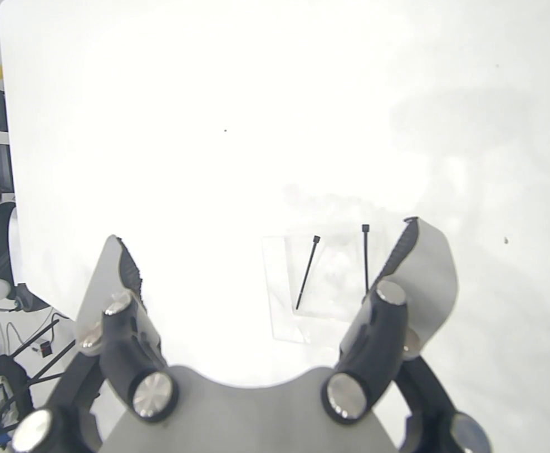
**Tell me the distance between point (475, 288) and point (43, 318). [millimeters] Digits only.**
3053

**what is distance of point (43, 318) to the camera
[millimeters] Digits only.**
2118

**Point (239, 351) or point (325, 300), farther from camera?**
point (239, 351)

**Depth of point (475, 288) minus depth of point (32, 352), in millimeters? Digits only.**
-2116

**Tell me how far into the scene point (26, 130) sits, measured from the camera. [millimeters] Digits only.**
440

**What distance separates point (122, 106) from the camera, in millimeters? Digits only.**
314

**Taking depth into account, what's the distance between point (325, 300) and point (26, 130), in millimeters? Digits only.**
614

